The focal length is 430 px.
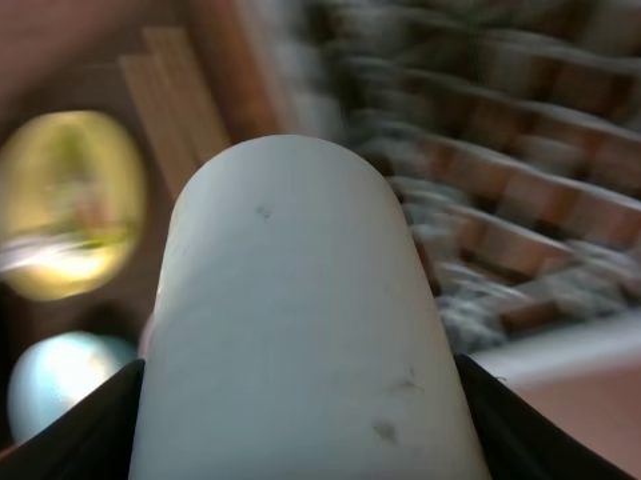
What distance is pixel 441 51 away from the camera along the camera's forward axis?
11.81 inches

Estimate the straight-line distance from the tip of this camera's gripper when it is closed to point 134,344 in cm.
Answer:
35.4

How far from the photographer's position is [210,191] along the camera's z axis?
101 millimetres

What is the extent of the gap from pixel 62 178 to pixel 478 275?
0.40 metres

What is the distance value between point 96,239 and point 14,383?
0.632 feet

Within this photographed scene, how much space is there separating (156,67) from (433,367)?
0.41 metres

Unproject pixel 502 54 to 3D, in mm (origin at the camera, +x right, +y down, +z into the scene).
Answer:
(118, -121, 286)

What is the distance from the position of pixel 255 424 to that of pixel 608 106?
0.29m

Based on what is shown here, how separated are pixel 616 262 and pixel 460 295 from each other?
0.09 metres

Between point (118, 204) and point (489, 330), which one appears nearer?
point (489, 330)

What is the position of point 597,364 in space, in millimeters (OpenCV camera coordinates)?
(167, 76, 271)

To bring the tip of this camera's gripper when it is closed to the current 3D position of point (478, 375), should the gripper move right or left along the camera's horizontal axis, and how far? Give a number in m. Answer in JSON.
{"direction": "right", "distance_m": 0.037}

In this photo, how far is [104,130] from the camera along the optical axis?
0.40 meters

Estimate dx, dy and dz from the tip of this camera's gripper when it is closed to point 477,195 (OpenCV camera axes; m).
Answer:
(0.111, -0.064, 0.201)

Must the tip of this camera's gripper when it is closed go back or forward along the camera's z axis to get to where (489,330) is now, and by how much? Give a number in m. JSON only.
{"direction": "forward", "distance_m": 0.197}

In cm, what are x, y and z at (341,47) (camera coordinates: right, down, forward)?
(1.5, -14.5, 32.5)

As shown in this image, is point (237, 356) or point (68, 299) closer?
point (237, 356)

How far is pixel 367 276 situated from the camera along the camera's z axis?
8.0 cm

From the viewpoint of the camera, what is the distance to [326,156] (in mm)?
105

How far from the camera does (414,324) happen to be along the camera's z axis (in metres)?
0.08

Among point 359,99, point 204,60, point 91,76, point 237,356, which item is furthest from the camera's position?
point 91,76

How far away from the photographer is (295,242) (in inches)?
3.22

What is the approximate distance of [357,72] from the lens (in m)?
0.32

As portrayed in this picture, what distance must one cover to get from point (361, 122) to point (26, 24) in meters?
0.42

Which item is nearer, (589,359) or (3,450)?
(589,359)

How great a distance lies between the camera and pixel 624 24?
0.25 m

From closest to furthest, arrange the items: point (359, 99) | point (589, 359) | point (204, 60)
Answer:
1. point (589, 359)
2. point (359, 99)
3. point (204, 60)
